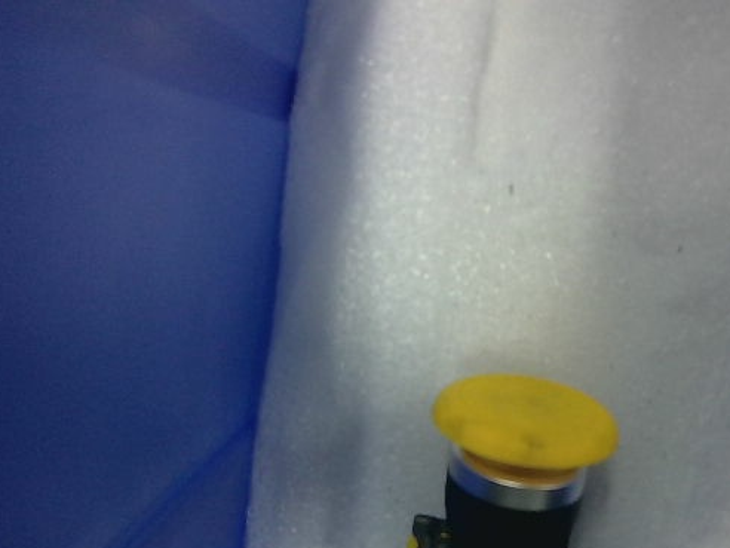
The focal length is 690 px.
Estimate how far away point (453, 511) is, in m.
0.149
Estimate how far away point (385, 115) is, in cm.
15.0
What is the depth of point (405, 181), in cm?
15.3
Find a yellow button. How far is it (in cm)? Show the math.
Position in the image: (512, 419)
Edge pixels: (433, 408), (618, 435)
Span in the image = √((618 − 433)² + (435 − 408)²) = 187 px
Physical span ≈ 4.3 cm
Distance = focal length × physical span ÷ span in the image = 690 × 4.3 ÷ 187 = 15.9 cm
